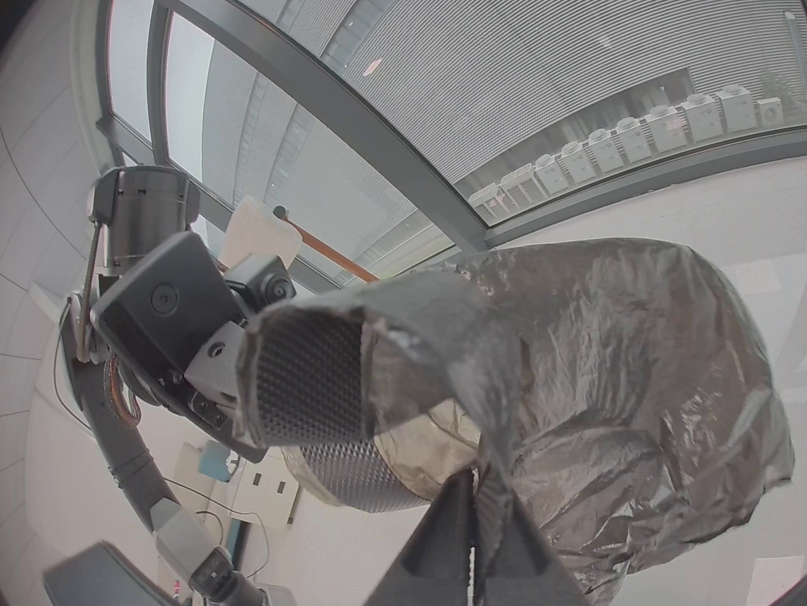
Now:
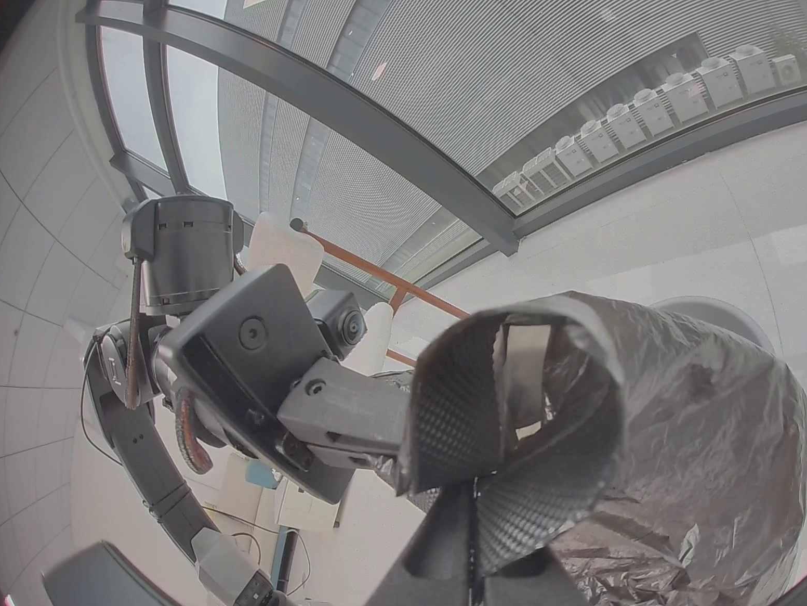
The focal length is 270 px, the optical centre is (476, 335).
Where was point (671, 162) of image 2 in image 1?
[639, 189]
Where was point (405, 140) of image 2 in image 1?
[390, 140]
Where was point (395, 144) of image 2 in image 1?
[380, 143]
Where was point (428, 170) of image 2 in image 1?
[409, 172]
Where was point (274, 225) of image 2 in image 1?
[258, 210]
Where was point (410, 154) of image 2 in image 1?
[393, 154]
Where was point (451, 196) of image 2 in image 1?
[429, 200]
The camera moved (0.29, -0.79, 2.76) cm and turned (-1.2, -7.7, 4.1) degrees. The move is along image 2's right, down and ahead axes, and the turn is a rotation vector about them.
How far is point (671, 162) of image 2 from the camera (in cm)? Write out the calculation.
Match in image 1: (639, 189)
Lens distortion: too large to triangulate
Depth by eye ≈ 54.5 cm
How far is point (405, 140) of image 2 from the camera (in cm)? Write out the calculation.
Match in image 1: (390, 140)
Lens distortion: too large to triangulate
Depth by eye ≈ 76.6 cm
